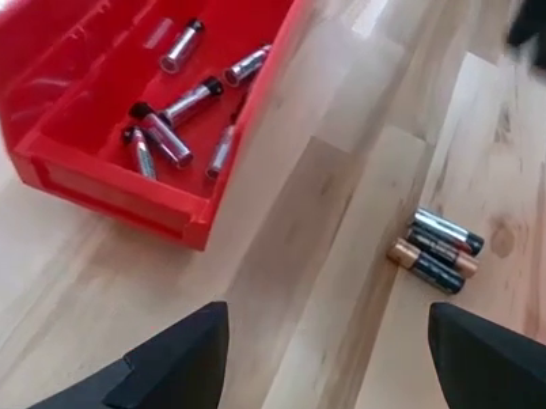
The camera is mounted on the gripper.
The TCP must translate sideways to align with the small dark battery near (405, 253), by 5.8 cm to the right.
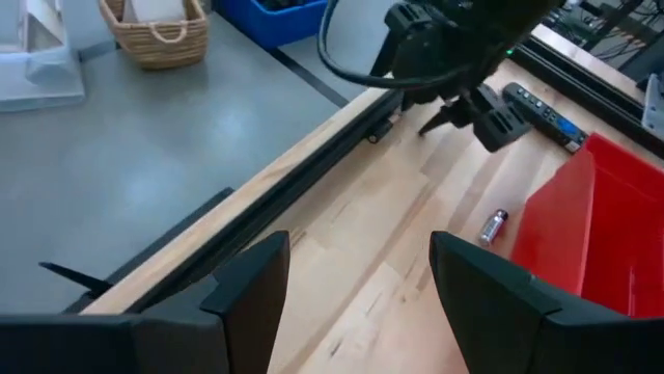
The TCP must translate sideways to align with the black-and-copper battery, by 15.7 cm to the right.
